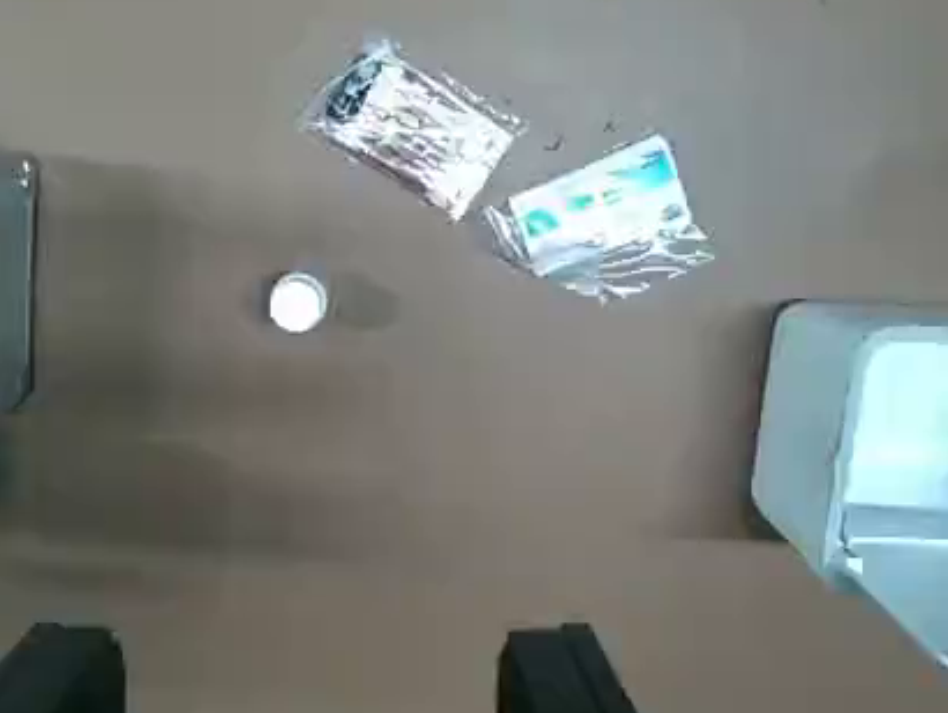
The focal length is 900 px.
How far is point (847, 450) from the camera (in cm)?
46.0
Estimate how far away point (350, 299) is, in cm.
56.6
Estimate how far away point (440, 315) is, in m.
0.57
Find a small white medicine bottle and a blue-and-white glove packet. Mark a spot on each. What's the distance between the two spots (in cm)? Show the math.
Small white medicine bottle: at (297, 299), depth ≈ 50.8 cm
Blue-and-white glove packet: at (595, 216), depth ≈ 55.0 cm
Difference in the image plane ≈ 18.8 cm
Depth difference = 55.0 − 50.8 = 4.2 cm
Total distance = √(difference in the image plane² + depth difference²) = √(18.8² + 4.2²) = 19.3 cm
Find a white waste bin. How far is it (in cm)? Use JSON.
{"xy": [942, 491], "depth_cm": 57.0}
